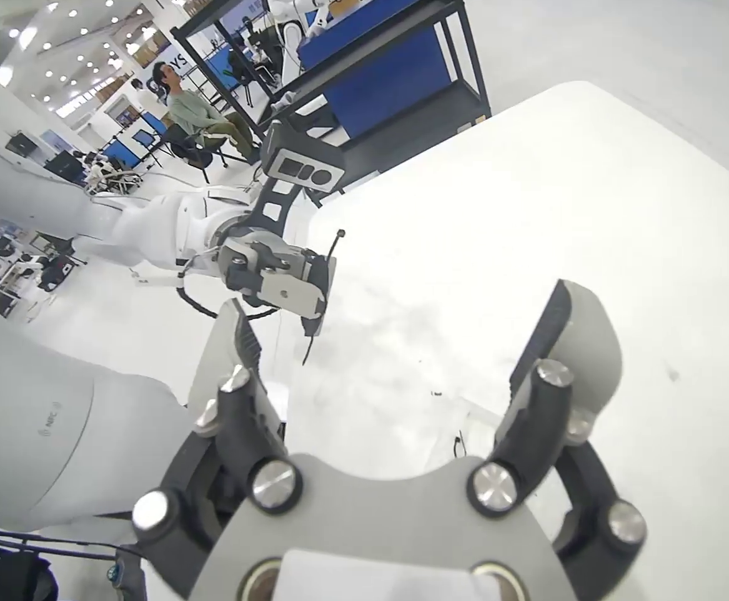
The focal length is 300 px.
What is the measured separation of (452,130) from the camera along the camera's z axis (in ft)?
3.542

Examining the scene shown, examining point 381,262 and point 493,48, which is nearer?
point 381,262

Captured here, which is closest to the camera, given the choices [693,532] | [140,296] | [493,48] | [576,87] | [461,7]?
[693,532]

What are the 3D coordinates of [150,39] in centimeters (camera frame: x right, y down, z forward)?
(-348.9, -420.6, 442.9)

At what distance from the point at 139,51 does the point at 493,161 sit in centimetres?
669.5

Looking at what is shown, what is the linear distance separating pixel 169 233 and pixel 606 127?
0.596 m

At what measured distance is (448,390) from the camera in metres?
0.313

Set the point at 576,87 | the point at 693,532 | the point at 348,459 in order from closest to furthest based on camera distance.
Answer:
1. the point at 693,532
2. the point at 348,459
3. the point at 576,87

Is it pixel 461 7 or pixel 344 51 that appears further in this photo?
pixel 344 51

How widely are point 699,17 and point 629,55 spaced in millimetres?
502

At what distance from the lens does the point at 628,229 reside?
294 millimetres

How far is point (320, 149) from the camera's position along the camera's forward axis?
24.9 centimetres

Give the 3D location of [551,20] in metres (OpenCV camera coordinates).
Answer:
(1.403, -2.100, 1.914)

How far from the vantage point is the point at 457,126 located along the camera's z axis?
106.5cm

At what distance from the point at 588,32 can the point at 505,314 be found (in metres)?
2.552

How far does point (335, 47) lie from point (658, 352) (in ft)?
5.475

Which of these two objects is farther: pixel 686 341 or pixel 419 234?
pixel 419 234

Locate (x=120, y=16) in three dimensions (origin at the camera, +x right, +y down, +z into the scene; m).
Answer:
(-3.803, -4.347, 4.087)

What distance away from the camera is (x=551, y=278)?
12.37 inches

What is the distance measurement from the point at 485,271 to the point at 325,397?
0.257 m

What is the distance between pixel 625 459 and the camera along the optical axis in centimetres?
21.3

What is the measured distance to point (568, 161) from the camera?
38.1cm

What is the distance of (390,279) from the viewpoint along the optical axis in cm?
43.5
